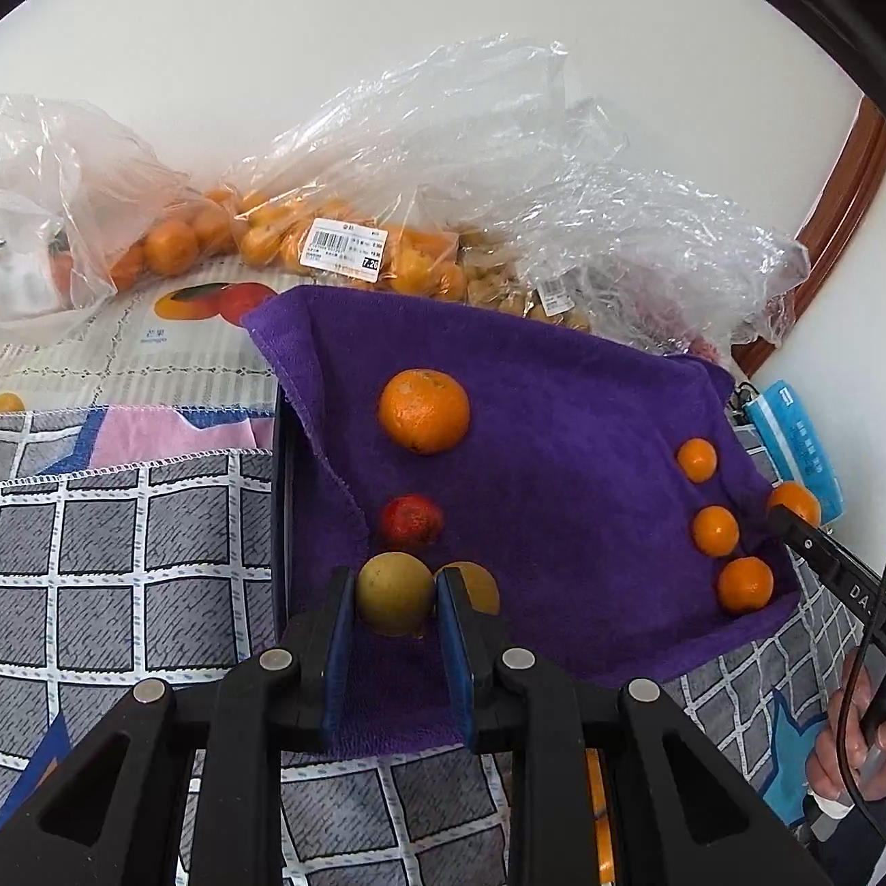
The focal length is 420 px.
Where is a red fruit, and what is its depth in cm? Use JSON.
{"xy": [410, 521], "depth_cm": 15.6}
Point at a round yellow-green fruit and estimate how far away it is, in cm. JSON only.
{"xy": [395, 589], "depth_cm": 11.4}
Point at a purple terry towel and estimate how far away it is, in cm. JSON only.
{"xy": [566, 490], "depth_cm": 20.9}
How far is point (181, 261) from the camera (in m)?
0.234
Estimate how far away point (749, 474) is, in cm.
23.1
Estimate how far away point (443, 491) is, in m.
0.190
